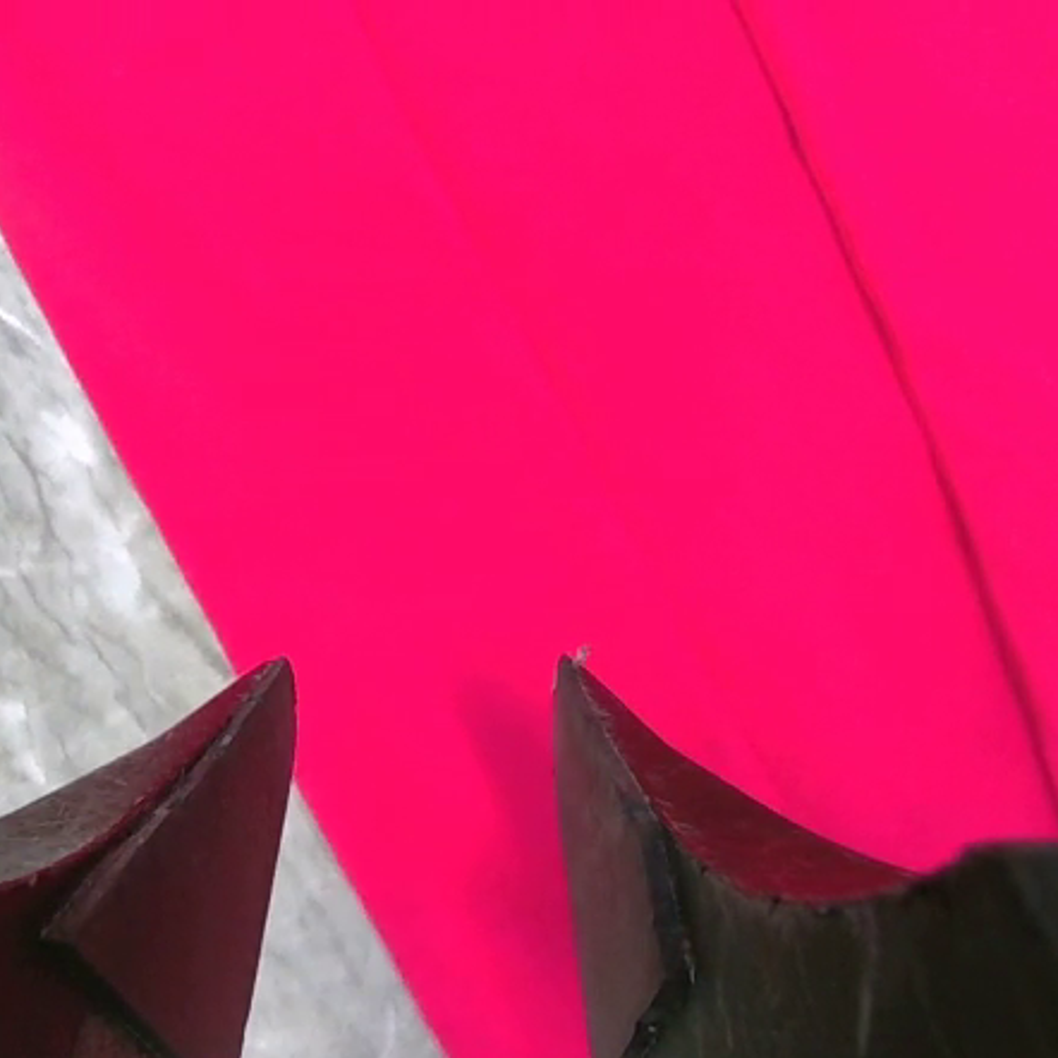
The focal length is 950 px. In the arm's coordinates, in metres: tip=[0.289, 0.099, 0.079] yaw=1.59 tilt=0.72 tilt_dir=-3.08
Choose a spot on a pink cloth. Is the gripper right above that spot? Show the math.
Pink cloth: pixel (489, 353)
Going straight down, the gripper lands at: (442, 606)
Gap right in the image ≈ 0.011 m
Gap up in the image ≈ 0.056 m
Image right, in the arm's axes = (cos(yaw), sin(yaw)) = (cos(1.59), sin(1.59)) = (-0.019, 1.000)
Image up, in the arm's axes = (-sin(yaw), cos(yaw)) = (-1.000, -0.019)
Move = gap right × image right + gap up × image up = 0.011 × (-0.019, 1.000) + 0.056 × (-1.000, -0.019) = (-0.056, 0.010) m
New position = tip + move = (0.289, 0.099) + (-0.056, 0.010) = (0.233, 0.109) m
Distance to move = √((-0.056)² + 0.010²) = 0.057 m
Lined up (within 0.02 m)? 0.057 ≥ 0.02, so no
